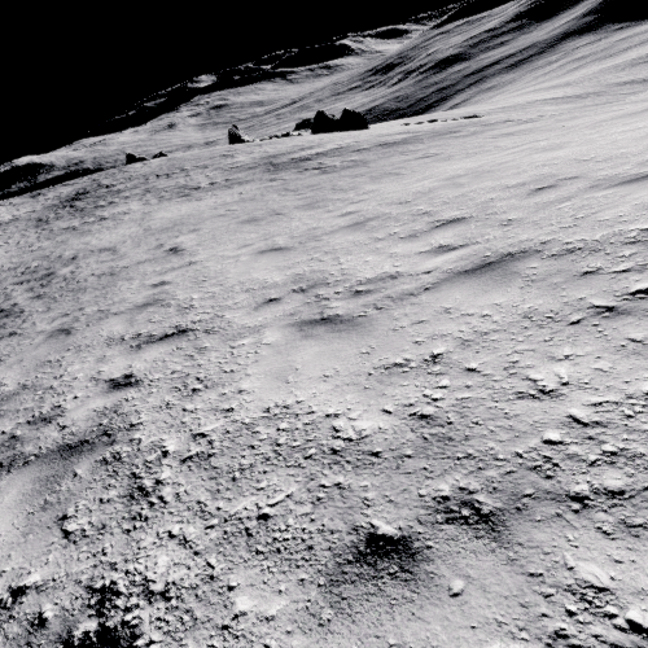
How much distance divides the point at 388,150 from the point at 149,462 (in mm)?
16342

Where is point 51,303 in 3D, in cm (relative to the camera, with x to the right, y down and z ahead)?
(-676, -48, 1039)

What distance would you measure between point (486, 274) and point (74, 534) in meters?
3.79

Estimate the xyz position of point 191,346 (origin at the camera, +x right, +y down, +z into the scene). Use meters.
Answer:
(-1.61, 0.28, 5.03)

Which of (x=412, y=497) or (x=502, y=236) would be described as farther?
(x=502, y=236)

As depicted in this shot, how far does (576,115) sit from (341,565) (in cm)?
1560

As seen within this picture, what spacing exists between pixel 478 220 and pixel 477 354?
3.49 meters

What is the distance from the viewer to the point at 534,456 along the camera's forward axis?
70.3 inches

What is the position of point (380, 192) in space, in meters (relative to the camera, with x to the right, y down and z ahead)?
(1.36, -3.14, 10.11)

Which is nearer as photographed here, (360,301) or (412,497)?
(412,497)

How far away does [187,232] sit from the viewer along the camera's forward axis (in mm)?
13124

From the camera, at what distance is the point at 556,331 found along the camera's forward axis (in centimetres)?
262

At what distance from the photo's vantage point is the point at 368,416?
249 cm

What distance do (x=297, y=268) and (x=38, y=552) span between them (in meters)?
4.71

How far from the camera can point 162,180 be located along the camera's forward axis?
30124 mm

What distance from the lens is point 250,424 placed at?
289 centimetres

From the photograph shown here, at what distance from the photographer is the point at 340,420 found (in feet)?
8.38

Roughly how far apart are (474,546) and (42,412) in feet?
16.4

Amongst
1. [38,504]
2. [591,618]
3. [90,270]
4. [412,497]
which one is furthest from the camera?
[90,270]

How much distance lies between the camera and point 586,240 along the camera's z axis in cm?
361

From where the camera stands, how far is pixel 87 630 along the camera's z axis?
1.89 meters

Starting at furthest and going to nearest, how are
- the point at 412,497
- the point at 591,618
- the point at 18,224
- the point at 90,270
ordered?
the point at 18,224
the point at 90,270
the point at 412,497
the point at 591,618

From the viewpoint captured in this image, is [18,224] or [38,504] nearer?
[38,504]
